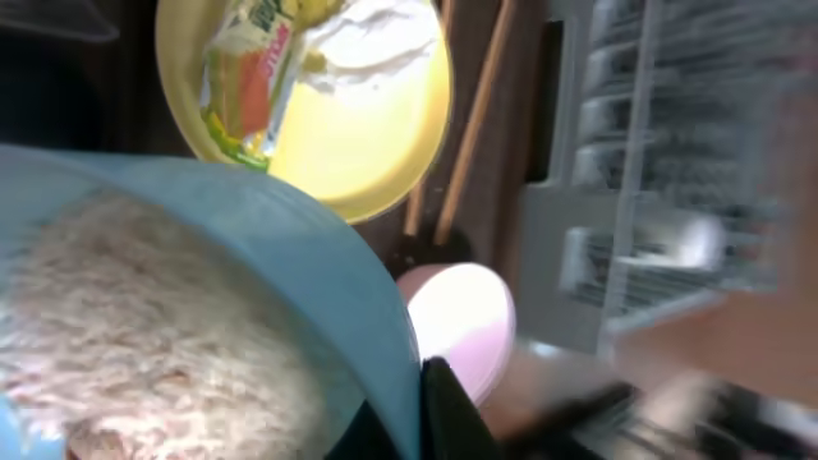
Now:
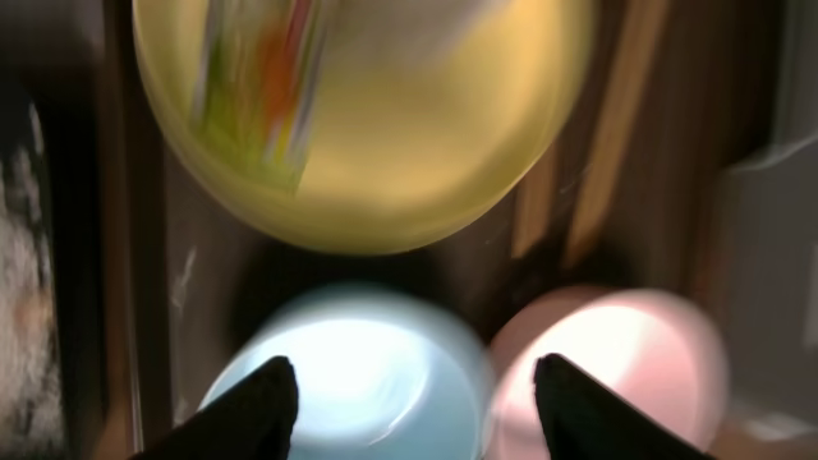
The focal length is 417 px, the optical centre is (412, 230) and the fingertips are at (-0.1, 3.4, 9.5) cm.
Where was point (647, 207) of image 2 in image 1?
[482, 205]
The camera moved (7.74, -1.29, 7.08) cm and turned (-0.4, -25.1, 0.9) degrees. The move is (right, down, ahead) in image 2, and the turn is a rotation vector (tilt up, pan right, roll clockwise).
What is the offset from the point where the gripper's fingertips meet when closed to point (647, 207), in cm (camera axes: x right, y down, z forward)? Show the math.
Match in image 1: (482, 205)
Lens distortion: small
Corrected for the turn = (482, 205) rotated by (0.4, 25.1, -0.9) degrees = (700, 194)
Shift in x = 700 - 647 = 53 px
Pixels from centre = 700 - 412 = 288 px
Depth = (focal length * move right - pixels from centre * move ahead) / shift = (417 * 7.74 - 288 * 7.08) / 53 = (3227.58 - 2039.04) / 53 = 1188.54 / 53 = 22.4 cm
Right of the camera = (x - centre x) * depth / focal length = (647 - 412) * 22.4 / 417 = 12.6 cm
Down from the camera = (y - centre y) * depth / focal length = (207 - 230) * 22.4 / 417 = -1.2 cm
Offset = (right, down, depth) - fingertips = (12.6, -1.2, 22.4) - (-0.1, 3.4, 9.5) = (12.7, -4.6, 12.9) cm
Would closing now pinch that exact spot? no
